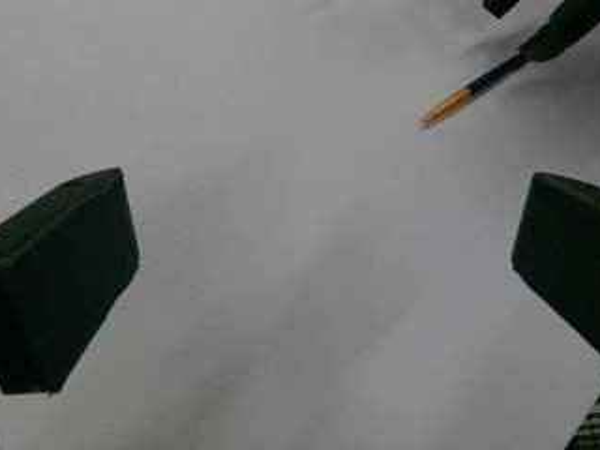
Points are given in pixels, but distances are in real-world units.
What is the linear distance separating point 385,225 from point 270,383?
0.288 feet

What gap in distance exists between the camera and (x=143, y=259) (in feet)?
0.564

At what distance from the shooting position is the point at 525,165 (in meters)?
0.220

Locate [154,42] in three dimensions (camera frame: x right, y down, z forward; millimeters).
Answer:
(-88, -111, 247)

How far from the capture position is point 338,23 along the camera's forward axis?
0.896ft

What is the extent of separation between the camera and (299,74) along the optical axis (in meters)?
0.243

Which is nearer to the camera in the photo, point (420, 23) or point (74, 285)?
point (74, 285)

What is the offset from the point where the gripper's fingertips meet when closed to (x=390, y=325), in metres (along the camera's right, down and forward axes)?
(0.032, 0.046, 0.059)

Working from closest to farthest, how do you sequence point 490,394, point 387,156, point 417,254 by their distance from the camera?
1. point 490,394
2. point 417,254
3. point 387,156

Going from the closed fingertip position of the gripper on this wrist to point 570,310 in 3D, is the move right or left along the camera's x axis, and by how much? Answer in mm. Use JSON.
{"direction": "right", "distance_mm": 48}

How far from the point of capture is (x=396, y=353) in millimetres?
161

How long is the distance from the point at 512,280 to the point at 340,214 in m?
0.083

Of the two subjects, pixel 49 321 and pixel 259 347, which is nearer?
pixel 49 321

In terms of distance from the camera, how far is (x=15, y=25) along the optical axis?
0.244 meters

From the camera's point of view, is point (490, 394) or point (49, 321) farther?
point (490, 394)

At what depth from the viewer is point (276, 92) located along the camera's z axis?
0.765 feet

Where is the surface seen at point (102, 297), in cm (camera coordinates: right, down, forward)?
(-3.8, 1.4, 7.8)

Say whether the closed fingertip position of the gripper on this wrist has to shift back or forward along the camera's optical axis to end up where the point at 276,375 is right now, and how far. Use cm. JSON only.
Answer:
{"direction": "forward", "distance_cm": 4.5}

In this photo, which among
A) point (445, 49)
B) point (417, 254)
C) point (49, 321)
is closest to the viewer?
point (49, 321)

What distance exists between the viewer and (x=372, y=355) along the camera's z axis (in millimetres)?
159

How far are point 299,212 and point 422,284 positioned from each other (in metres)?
0.064

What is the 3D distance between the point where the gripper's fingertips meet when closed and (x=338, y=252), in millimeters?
78

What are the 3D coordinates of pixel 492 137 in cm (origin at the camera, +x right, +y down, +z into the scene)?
(10.9, -4.9, 22.9)

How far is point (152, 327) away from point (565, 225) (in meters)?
0.140

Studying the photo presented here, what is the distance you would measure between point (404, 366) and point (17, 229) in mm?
138

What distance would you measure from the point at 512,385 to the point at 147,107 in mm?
216

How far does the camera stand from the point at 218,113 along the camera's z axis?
220 millimetres
